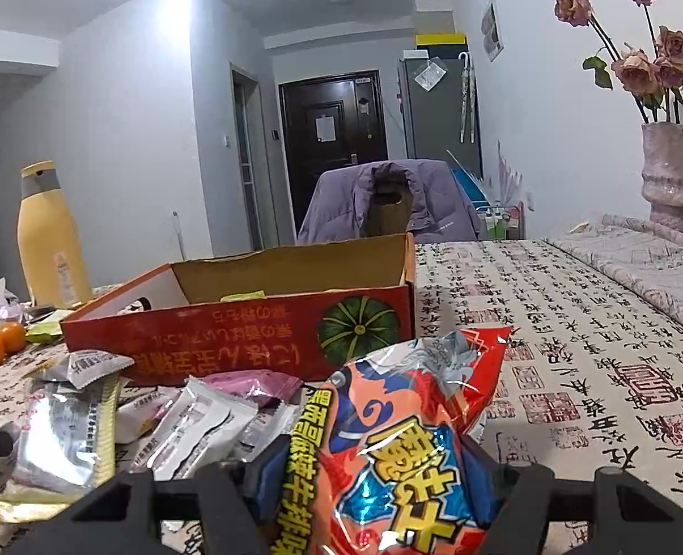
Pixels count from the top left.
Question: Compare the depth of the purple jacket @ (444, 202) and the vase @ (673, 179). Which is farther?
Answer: The purple jacket

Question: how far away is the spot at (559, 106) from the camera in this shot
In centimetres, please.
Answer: Approximately 136 cm

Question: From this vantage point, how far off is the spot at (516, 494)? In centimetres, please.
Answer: Approximately 7 cm

